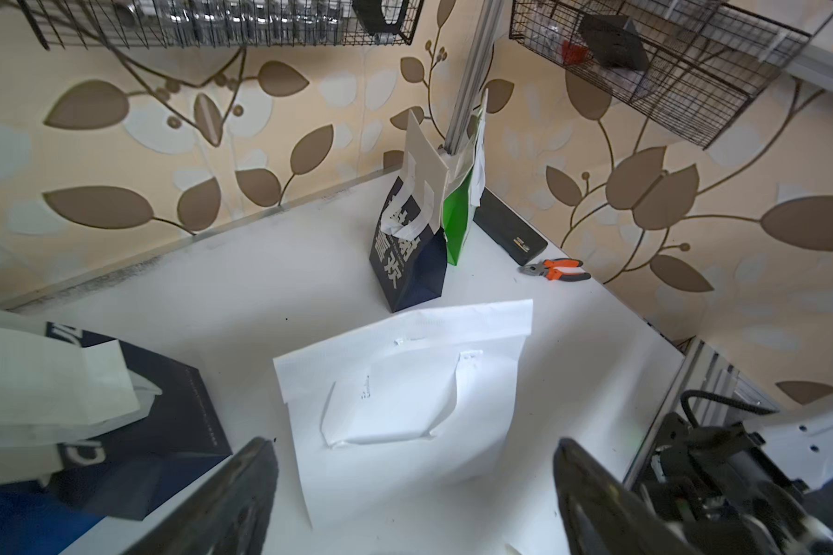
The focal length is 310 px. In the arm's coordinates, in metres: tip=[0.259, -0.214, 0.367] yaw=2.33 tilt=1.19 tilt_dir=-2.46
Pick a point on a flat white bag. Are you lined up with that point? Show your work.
Flat white bag: at (404, 386)
Where the gripper would land if lowered straight down: (354, 536)
Offset right in the image ~ 0.024 m
Offset up in the image ~ 0.094 m
Image right, in the arm's axes = (cos(yaw), sin(yaw)) = (cos(2.33), sin(2.33)) = (-0.688, 0.725)
Image up, in the arm's axes = (-sin(yaw), cos(yaw)) = (-0.725, -0.688)
Move = offset right * image right + offset up * image up = 0.024 * (-0.688, 0.725) + 0.094 * (-0.725, -0.688) = (-0.085, -0.047) m
New position = tip + move = (0.259, -0.214) + (-0.085, -0.047) = (0.174, -0.261) m
Length of the move = sqrt((-0.085)**2 + (-0.047)**2) = 0.097 m
Lined up (within 0.02 m)? 0.097 >= 0.02, so no
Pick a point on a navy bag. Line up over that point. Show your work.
Navy bag: at (408, 260)
Where the gripper would land if lowered straight down: (354, 536)
Offset right in the image ~ 0.035 m
Offset up in the image ~ 0.288 m
Image right, in the arm's axes = (cos(yaw), sin(yaw)) = (cos(2.33), sin(2.33)) = (-0.688, 0.725)
Image up, in the arm's axes = (-sin(yaw), cos(yaw)) = (-0.725, -0.688)
Move = offset right * image right + offset up * image up = 0.035 * (-0.688, 0.725) + 0.288 * (-0.725, -0.688) = (-0.233, -0.173) m
New position = tip + move = (0.259, -0.214) + (-0.233, -0.173) = (0.026, -0.387) m
Length of the move = sqrt((-0.233)**2 + (-0.173)**2) = 0.290 m
Already lined up (within 0.02 m)? 0.290 >= 0.02, so no
